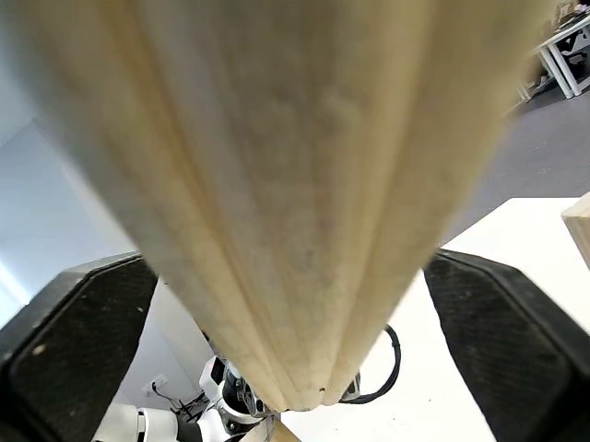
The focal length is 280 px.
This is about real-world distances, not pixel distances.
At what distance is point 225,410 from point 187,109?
0.358m

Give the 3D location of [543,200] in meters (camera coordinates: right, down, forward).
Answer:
(0.522, -0.078, 0.581)

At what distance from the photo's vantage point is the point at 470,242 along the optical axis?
62.6 centimetres

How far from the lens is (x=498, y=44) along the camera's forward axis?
56 mm

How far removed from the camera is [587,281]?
36.7 cm

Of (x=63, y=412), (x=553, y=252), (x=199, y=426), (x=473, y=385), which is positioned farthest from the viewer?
(x=553, y=252)

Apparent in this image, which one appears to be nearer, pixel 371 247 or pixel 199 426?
pixel 371 247

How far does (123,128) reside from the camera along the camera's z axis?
0.169 ft

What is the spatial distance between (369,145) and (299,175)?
0.048ft

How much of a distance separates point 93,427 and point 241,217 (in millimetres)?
75

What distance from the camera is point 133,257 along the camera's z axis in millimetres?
67

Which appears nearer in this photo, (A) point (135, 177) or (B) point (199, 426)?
(A) point (135, 177)

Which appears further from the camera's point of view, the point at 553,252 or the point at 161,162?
the point at 553,252

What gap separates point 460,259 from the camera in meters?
0.074

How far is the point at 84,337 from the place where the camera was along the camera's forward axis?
60mm

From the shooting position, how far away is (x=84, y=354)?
2.46 inches

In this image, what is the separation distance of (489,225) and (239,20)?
740 millimetres

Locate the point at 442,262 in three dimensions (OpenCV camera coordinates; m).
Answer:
(0.037, 0.006, 0.068)

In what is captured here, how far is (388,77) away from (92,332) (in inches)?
3.14

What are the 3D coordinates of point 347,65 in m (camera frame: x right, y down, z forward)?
(0.010, -0.032, 0.052)

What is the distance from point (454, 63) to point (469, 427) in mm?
399

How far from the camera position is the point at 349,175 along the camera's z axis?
0.053 m

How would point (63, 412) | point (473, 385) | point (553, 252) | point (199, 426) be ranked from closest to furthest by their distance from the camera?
point (63, 412), point (473, 385), point (199, 426), point (553, 252)
